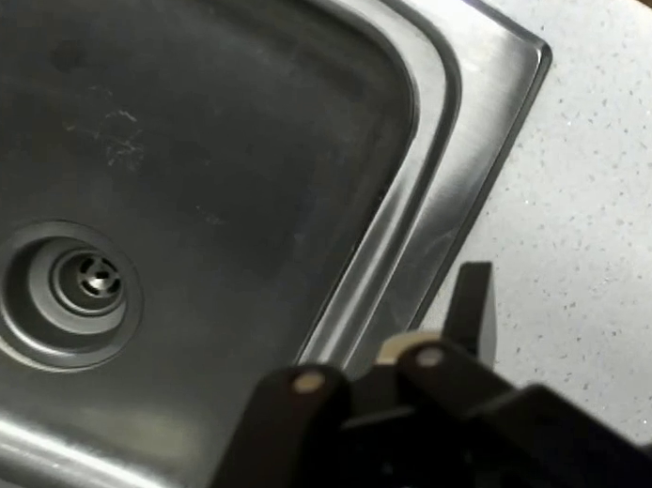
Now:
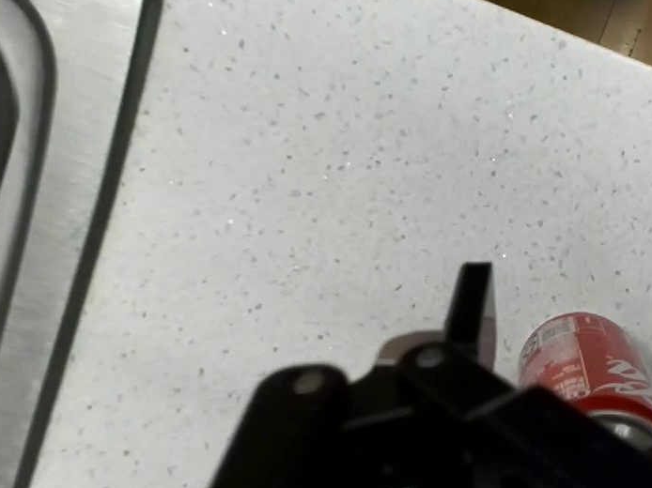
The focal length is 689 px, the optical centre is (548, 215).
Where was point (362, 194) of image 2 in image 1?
out of view
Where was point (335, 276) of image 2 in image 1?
[634, 289]
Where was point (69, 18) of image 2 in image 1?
[483, 67]
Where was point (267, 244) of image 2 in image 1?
[587, 259]
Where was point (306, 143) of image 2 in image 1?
[635, 184]
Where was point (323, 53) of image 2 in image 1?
out of view
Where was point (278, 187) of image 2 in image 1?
[606, 216]
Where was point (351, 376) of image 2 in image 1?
[629, 368]
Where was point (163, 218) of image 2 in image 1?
[512, 229]
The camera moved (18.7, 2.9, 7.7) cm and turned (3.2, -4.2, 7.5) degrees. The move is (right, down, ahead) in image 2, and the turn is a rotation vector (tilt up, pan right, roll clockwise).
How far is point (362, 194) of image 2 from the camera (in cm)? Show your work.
Match in image 1: out of view, so can't triangulate
Estimated depth ≈ 31.9 cm
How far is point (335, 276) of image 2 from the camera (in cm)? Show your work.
Match in image 1: (634, 289)
Lens distortion: small
Corrected for the turn = (634, 289) rotated by (-3.2, 4.2, -7.5) degrees = (698, 314)
Disparity in x = 698 - 335 = 363 px
Pixels from centre = 698 - 548 = 150 px
Depth = (focal length × move right - pixels from centre × move ahead) / disparity = (689 × 18.7 - 150 × 7.7) / 363 = (12884.3 - 1155) / 363 = 11729.3 / 363 = 32.3 cm
